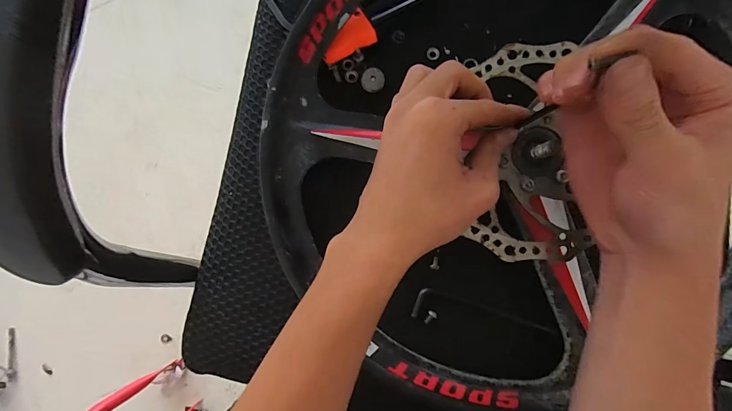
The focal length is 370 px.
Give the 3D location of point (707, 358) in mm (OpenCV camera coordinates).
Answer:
(180, 81, 193)

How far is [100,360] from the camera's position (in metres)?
0.789

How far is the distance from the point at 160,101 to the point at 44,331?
1.859 ft

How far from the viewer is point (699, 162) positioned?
16.9cm

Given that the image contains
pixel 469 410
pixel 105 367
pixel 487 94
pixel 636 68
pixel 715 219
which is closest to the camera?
pixel 636 68

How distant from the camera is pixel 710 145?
17.2 centimetres

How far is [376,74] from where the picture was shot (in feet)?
1.128

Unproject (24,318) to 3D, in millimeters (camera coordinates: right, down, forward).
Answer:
(-740, 245, 784)

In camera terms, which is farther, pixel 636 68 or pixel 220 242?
pixel 220 242

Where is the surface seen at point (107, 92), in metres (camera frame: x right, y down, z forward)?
(-0.562, -0.244, 0.802)

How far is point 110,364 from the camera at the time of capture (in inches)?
31.17

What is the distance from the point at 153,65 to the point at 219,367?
0.803m

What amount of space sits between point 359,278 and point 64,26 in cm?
17.9

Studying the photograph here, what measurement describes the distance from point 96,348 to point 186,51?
0.712 meters

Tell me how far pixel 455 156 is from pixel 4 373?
42.10 inches

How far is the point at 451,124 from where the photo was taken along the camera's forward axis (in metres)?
0.204

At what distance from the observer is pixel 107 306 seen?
0.786 m

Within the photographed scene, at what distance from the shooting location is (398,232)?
0.680 ft

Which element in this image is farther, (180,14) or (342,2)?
(180,14)

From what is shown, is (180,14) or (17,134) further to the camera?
(180,14)

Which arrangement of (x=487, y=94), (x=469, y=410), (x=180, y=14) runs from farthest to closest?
(x=180, y=14) → (x=469, y=410) → (x=487, y=94)

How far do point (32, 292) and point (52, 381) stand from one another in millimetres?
197

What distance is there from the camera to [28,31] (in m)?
0.143
